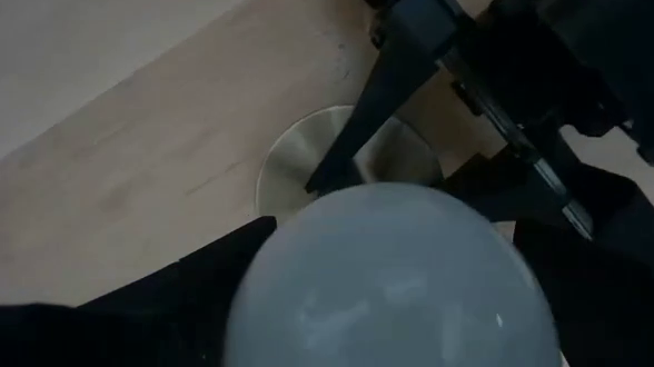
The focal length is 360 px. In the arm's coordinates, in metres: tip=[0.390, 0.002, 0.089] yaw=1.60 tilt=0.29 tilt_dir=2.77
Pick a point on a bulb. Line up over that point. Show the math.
Bulb: pixel (390, 283)
Where the gripper would land: (392, 229)
Offset right in the image: about -0.009 m
Offset up in the image: about 0.001 m
Image right, in the arm's axes = (cos(yaw), sin(yaw)) = (cos(1.60), sin(1.60)) = (-0.029, 1.000)
Image up, in the arm's axes = (-sin(yaw), cos(yaw)) = (-1.000, -0.029)
Move = offset right * image right + offset up * image up = -0.009 * (-0.029, 1.000) + 0.001 * (-1.000, -0.029) = (-0.001, -0.009) m
Goal = tip + move = (0.390, 0.002) + (-0.001, -0.009) = (0.389, -0.007) m
Length of the move = sqrt((-0.001)^2 + (-0.009)^2) = 0.009 m
Lined up to begin with (within 0.02 m)? 0.009 < 0.02, so yes
